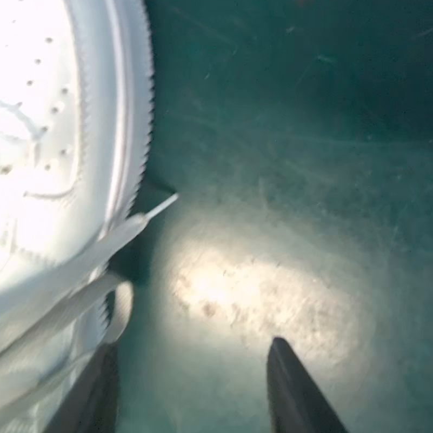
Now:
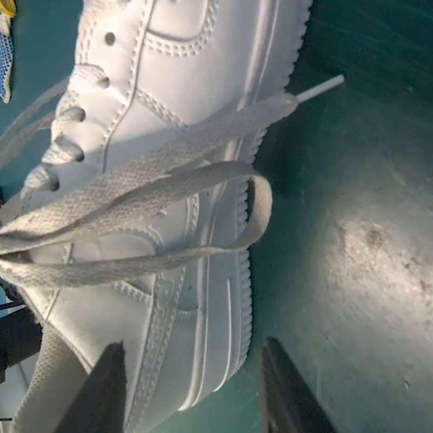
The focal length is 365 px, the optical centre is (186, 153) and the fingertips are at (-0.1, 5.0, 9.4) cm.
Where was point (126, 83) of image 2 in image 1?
[2, 241]
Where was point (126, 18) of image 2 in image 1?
[3, 187]
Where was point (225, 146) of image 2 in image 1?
[93, 269]
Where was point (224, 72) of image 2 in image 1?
[91, 212]
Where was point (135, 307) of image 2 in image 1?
out of view
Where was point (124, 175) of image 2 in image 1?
[9, 327]
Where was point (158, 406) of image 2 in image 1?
out of view
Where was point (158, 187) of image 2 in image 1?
[41, 327]
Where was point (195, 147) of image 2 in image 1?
[72, 281]
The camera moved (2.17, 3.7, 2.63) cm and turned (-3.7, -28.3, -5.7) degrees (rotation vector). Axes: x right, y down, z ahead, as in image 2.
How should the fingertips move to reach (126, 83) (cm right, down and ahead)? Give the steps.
In image 1: (2, 241)
Lens distortion: small, but non-square pixels can throw off triangulation
Estimated depth ≈ 11.6 cm
Right of the camera = (x − centre x) × depth ÷ focal length = (126 − 186) × 11.6 ÷ 365 = -1.9 cm
Down from the camera = (y − centre y) × depth ÷ focal length = (83 − 153) × 11.6 ÷ 365 = -2.2 cm
From the fingertips = (right, down, depth) − fingertips = (-1.9, -2.2, 11.6) − (-0.1, 5.0, 9.4) = (-1.8, -7.2, 2.2) cm
Between the fingers? no
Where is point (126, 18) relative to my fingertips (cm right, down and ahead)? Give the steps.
In image 1: (3, 187)
Lens distortion: small, but non-square pixels can throw off triangulation
Estimated depth ≈ 11.0 cm
Right of the camera ≈ -1.8 cm
Down from the camera ≈ -3.8 cm
From the fingertips = (right, down, depth) − fingertips = (-1.8, -3.8, 11.0) − (-0.1, 5.0, 9.4) = (-1.7, -8.8, 1.6) cm
Between the fingers? no
